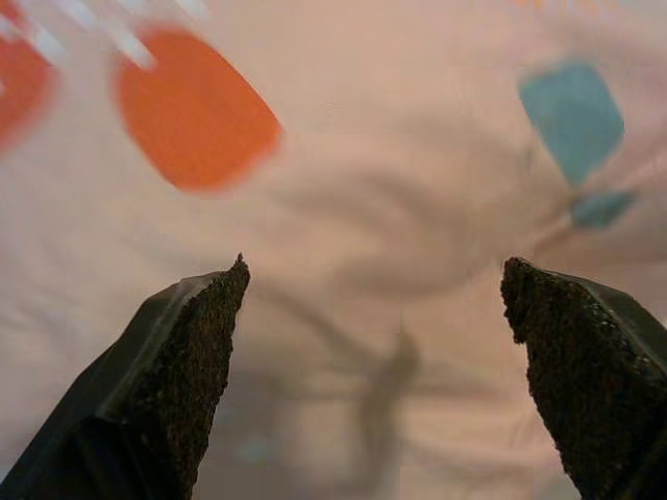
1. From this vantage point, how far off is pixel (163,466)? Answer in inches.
Looks like 2.6 in.
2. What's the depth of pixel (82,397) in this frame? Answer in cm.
The camera is 6.2 cm from pixel (82,397).
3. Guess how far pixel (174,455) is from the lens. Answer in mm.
Approximately 68 mm.
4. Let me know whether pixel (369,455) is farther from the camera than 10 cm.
Yes
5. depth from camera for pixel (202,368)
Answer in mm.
Its depth is about 80 mm.
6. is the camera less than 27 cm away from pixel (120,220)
Yes
